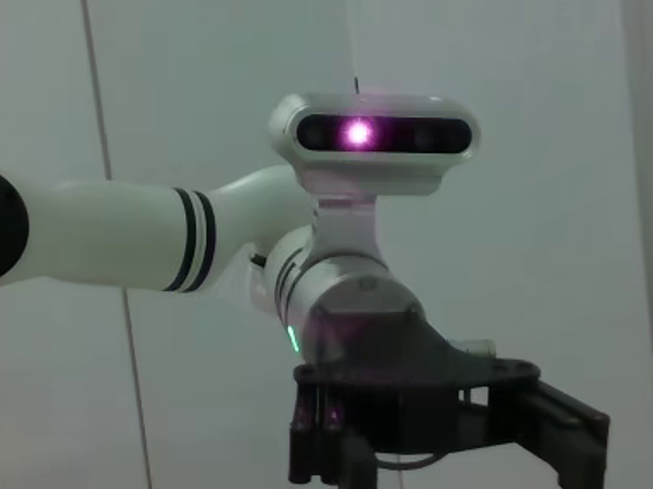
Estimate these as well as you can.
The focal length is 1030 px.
Q: i need the depth for the spot at x=171, y=305
Measure in m. Roughly is fine. Number only.
A: 1.4
Q: Need depth of the spot at x=355, y=413 from the camera. Measure in m. Roughly is fine. Number only.
A: 0.5
Q: What's the front-to-back distance from the spot at x=374, y=143 to the spot at x=171, y=350, relative to the camera in m? Roughly is fine. Number only.
A: 0.9
Q: Depth reading at the spot at x=285, y=60 in m? Roughly is fine. Number only.
A: 1.4
Q: Give me the range from the camera to the spot at x=650, y=172. Measure in m. Roughly is fine. Number only.
A: 1.4
Q: Estimate the camera's range to the spot at x=527, y=256. Measure in m. Roughly is fine. Number only.
A: 1.4
Q: Between the spot at x=171, y=305 and the spot at x=374, y=143, what's the distance in m? Roughly is fine. Number only.
A: 0.9
